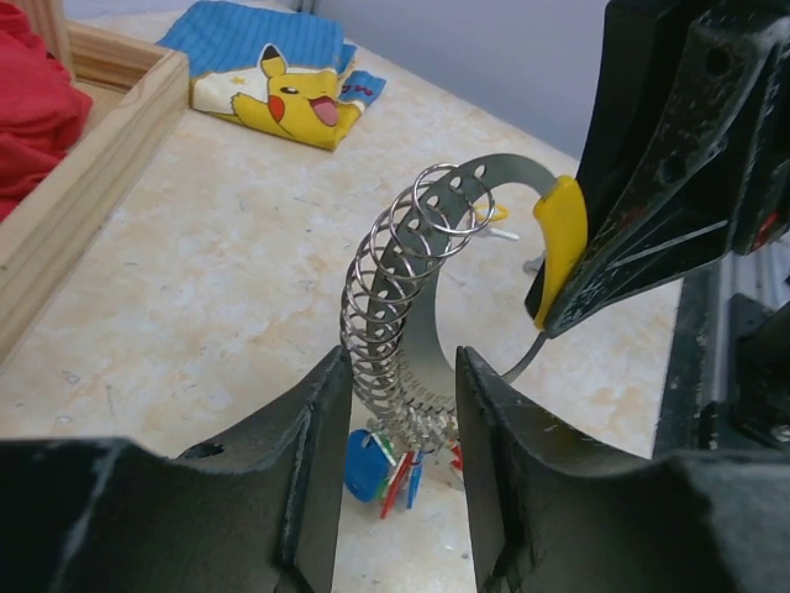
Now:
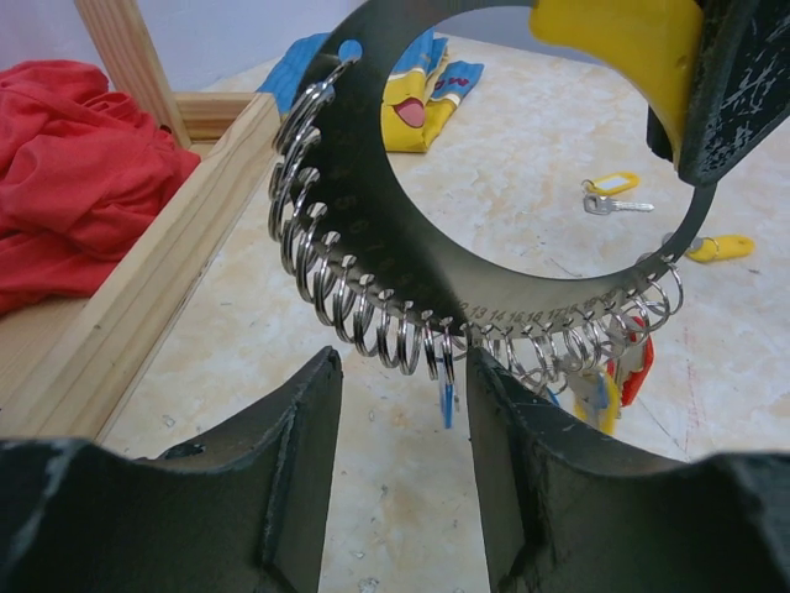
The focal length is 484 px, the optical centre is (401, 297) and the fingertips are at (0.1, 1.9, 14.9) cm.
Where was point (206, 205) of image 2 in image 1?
[116, 157]
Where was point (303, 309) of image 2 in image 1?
[218, 280]
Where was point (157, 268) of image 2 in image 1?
[66, 214]
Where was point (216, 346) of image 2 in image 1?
[122, 306]
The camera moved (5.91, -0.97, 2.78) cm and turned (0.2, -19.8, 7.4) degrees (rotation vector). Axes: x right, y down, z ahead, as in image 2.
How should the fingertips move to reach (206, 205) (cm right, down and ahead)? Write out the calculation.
In image 1: (116, 157)
Lens distortion: small
Without the rotation = (116, 157) rotated by (-0.2, 19.8, -7.4) degrees = (297, 200)
Parallax in x = 297 − 206 = 91 px
Pixels from centre = 297 − 401 = -104 px
Depth = (focal length × move right − pixels from centre × move ahead) / parallax = (484 × 5.91 − (-104) × 2.78) / 91 = (2860.44 − (-289.12)) / 91 = 3149.56 / 91 = 34.6 cm
Right of the camera = (x − centre x) × depth / focal length = (206 − 401) × 34.6 / 484 = -13.9 cm
Down from the camera = (y − centre y) × depth / focal length = (205 − 297) × 34.6 / 484 = -6.6 cm
Offset = (right, down, depth) − fingertips = (-13.9, -6.6, 34.6) − (0.1, 1.9, 14.9) = (-14.0, -8.5, 19.7) cm
If I closed now, would that point be between the fingertips? no
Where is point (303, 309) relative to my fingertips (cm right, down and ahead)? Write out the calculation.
In image 1: (218, 280)
Lens distortion: small
Without the rotation = (218, 280) rotated by (-0.2, 19.8, -7.4) degrees = (392, 294)
Parallax in x = 392 − 303 = 89 px
Pixels from centre = 392 − 401 = -9 px
Depth = (focal length × move right − pixels from centre × move ahead) / parallax = (484 × 5.91 − (-9) × 2.78) / 89 = (2860.44 − (-25.02)) / 89 = 2885.46 / 89 = 32.4 cm
Right of the camera = (x − centre x) × depth / focal length = (303 − 401) × 32.4 / 484 = -6.6 cm
Down from the camera = (y − centre y) × depth / focal length = (309 − 297) × 32.4 / 484 = 0.8 cm
Offset = (right, down, depth) − fingertips = (-6.6, 0.8, 32.4) − (0.1, 1.9, 14.9) = (-6.7, -1.1, 17.5) cm
If I closed now, would that point be between the fingertips? no
